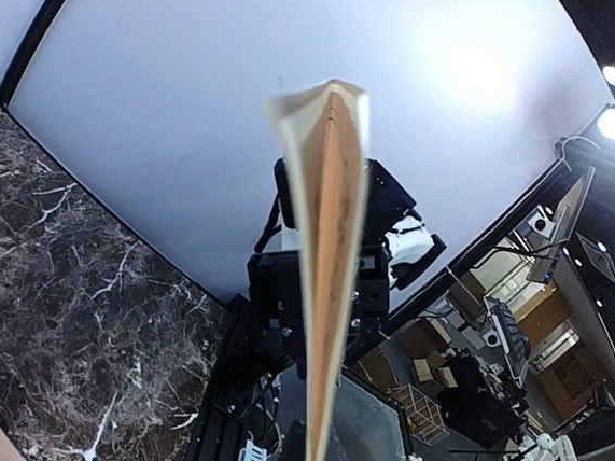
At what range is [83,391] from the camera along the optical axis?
1.191 ft

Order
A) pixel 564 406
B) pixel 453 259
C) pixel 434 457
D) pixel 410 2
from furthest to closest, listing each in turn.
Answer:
pixel 564 406, pixel 434 457, pixel 453 259, pixel 410 2

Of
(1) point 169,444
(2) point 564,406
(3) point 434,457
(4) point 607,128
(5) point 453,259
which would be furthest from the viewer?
(2) point 564,406

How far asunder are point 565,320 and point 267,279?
625.7 cm

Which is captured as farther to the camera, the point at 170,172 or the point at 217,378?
the point at 170,172

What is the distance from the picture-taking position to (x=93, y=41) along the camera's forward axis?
1.940ft

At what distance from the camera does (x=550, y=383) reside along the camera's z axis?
178.52 inches

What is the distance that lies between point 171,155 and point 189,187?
7.3 cm

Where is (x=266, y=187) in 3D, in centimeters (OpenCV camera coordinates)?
(-7.7, -8.1, 69.6)

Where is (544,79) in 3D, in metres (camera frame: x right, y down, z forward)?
(0.474, -0.304, 0.593)

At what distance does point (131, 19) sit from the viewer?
57.9cm

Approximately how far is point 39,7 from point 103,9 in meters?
0.157

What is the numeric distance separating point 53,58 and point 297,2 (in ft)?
1.725

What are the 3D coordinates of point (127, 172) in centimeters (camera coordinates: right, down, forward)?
(-36.6, -11.9, 68.8)

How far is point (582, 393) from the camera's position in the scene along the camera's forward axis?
4.285m

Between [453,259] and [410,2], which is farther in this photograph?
[453,259]

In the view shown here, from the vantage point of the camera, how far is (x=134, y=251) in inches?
24.71

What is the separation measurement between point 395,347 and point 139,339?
3.292 metres

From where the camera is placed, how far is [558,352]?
4675 mm

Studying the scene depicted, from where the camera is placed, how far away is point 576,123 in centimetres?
61.8

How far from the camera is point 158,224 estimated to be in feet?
2.380

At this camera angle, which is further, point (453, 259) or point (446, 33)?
point (453, 259)

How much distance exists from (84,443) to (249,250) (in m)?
0.491
